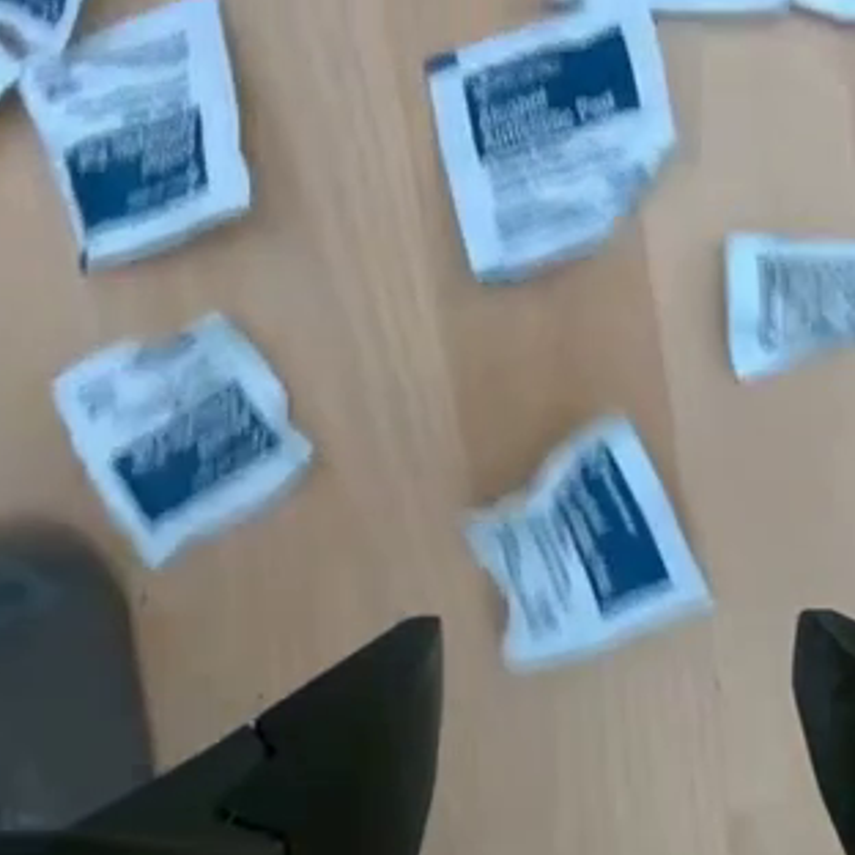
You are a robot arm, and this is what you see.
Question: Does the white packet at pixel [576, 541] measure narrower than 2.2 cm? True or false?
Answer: False.

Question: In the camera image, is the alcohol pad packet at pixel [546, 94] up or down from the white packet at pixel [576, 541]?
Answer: Up.

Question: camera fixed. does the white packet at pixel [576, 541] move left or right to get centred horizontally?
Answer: Left.

